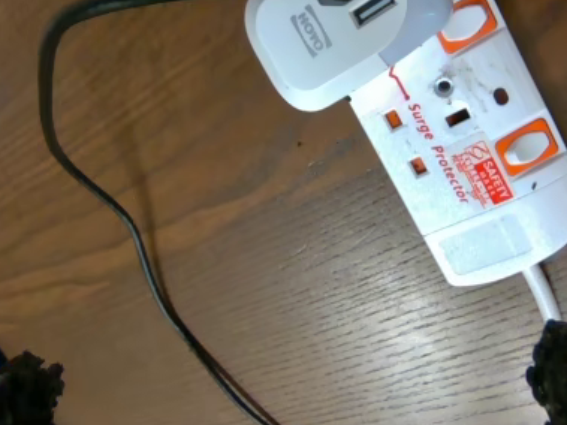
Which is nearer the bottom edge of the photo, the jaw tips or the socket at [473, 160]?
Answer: the jaw tips
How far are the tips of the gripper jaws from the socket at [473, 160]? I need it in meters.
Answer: 0.141 meters
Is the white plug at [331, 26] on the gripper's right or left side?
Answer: right
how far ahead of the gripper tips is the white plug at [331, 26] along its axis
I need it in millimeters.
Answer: 104 millimeters
